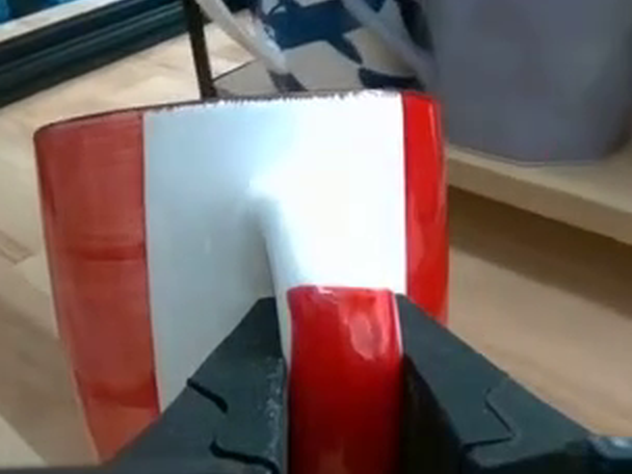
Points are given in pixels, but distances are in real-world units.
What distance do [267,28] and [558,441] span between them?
23.6 cm

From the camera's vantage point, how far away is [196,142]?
11.0cm

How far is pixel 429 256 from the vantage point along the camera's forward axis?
0.13m

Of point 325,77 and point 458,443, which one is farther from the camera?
point 325,77

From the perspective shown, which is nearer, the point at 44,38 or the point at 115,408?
the point at 115,408

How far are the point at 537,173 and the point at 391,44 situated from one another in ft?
0.23

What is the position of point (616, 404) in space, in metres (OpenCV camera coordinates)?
(0.091, 0.051, 0.214)

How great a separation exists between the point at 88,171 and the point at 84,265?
0.058ft

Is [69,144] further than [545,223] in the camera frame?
No

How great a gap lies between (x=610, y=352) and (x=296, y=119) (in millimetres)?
166

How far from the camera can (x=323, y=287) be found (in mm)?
85

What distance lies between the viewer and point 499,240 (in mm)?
285

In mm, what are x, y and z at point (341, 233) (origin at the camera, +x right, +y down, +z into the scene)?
(4, -1, 101)

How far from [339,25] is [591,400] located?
0.16 meters

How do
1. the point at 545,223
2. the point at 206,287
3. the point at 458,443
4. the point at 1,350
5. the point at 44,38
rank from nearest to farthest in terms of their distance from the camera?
the point at 458,443 → the point at 206,287 → the point at 1,350 → the point at 545,223 → the point at 44,38

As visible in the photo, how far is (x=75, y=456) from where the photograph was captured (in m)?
0.21

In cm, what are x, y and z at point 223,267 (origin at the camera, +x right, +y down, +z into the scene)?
(-1.5, 0.5, 11.1)

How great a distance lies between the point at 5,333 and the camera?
254mm

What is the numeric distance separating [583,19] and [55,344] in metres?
0.21

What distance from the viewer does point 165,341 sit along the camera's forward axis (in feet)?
0.38

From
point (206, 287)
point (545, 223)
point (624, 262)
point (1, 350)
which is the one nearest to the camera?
point (206, 287)

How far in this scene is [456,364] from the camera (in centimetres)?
8.3

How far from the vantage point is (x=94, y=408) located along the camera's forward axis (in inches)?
5.15
